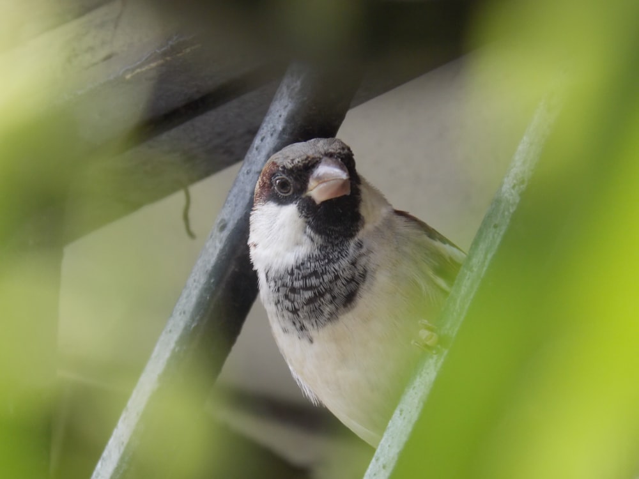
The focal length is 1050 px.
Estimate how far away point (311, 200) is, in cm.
29.4
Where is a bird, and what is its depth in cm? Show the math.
Pixel: (345, 281)
Opposite edges: (301, 143), (378, 442)
Apparent size = √((378 − 301)² + (442 − 143)²) = 309 px
Physical size ≈ 8.5 cm
Distance = focal length × physical size / apparent size = 1050 × 8.5 / 309 = 28.9 cm
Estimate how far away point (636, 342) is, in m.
0.155
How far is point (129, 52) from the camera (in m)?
0.310
